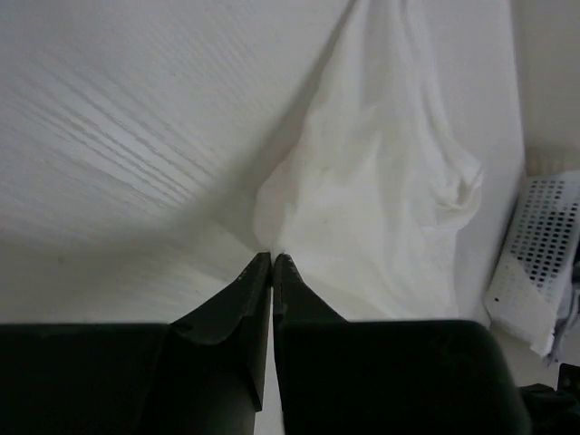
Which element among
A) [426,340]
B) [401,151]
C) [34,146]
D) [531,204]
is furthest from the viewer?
[531,204]

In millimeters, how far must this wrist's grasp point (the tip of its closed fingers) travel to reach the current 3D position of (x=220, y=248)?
32

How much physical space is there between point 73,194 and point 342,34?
6.51 inches

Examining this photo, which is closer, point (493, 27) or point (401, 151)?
point (401, 151)

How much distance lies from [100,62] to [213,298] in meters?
0.087

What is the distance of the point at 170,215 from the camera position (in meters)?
0.146

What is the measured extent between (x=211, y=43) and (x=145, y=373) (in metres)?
0.142

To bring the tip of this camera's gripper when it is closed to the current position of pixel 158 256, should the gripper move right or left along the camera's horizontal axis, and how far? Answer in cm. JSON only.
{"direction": "left", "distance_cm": 4.7}

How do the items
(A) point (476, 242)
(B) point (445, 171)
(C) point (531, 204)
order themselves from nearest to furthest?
(B) point (445, 171), (A) point (476, 242), (C) point (531, 204)

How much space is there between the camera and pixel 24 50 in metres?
0.101

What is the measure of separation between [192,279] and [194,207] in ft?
0.111

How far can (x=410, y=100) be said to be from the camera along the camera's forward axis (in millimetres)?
275

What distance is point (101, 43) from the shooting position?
0.114 m

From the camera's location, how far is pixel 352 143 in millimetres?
230

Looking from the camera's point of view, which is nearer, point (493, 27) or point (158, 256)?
point (158, 256)

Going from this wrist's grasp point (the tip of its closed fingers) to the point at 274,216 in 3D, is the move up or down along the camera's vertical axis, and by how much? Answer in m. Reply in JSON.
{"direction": "up", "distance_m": 0.020}

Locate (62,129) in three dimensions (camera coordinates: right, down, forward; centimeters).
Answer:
(-7.0, -3.0, 11.1)

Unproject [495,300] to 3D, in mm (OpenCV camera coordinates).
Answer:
(380, 139, 627)

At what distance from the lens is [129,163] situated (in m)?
0.129

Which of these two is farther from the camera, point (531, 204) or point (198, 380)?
point (531, 204)

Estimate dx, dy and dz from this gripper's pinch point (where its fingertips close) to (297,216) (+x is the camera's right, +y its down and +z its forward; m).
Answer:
(0.013, -0.020, 0.053)

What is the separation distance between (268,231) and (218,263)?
34 millimetres

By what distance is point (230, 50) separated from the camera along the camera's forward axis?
0.492 ft

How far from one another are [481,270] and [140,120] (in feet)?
1.976

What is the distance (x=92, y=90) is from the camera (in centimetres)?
11.5

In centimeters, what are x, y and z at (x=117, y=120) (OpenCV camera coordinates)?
(-5.8, -3.6, 12.3)

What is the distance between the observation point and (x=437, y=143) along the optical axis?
1.089 feet
